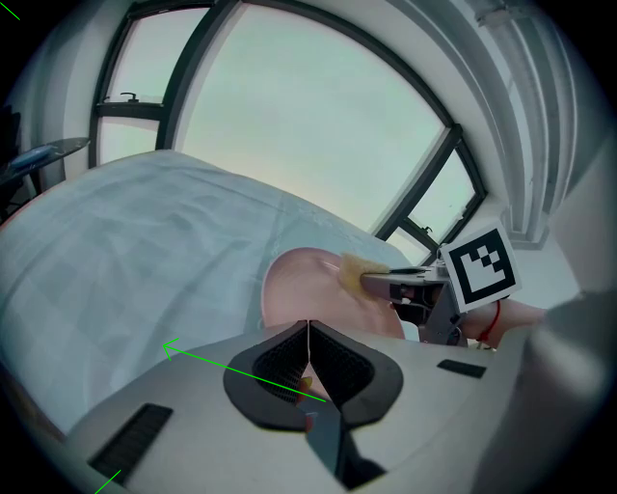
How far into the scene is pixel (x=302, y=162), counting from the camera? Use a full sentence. The photo places pixel (x=302, y=162) at a depth of 29.9 inches.
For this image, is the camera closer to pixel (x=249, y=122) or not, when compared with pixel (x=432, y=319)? no
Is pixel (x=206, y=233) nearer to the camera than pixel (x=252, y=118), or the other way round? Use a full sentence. Comparing pixel (x=252, y=118) and pixel (x=206, y=233), the smaller distance from the camera belongs to pixel (x=206, y=233).
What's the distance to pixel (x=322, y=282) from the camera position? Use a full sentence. Looking through the camera, pixel (x=322, y=282) is about 10.0 inches away.
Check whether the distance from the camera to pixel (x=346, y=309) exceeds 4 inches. yes
